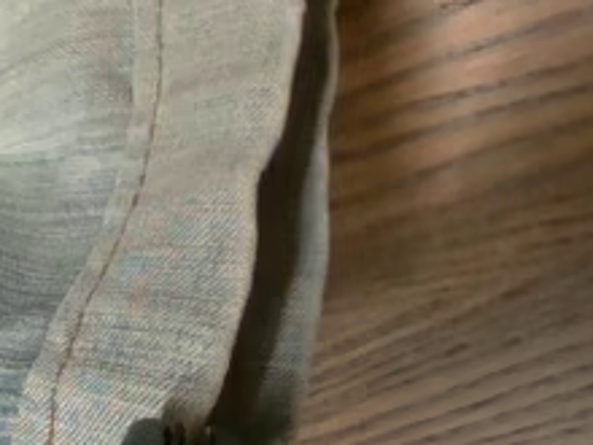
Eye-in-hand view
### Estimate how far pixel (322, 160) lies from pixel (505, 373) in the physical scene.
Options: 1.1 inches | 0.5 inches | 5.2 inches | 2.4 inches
2.4 inches

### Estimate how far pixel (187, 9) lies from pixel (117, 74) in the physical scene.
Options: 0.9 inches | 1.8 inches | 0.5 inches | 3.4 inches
0.9 inches

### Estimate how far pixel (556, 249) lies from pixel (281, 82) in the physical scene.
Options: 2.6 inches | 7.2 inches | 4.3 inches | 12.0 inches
2.6 inches

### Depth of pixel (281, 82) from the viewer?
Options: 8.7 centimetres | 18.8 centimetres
18.8 centimetres

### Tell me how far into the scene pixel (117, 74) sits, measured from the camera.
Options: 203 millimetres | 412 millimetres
203 millimetres

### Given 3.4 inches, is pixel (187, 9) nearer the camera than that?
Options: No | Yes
No

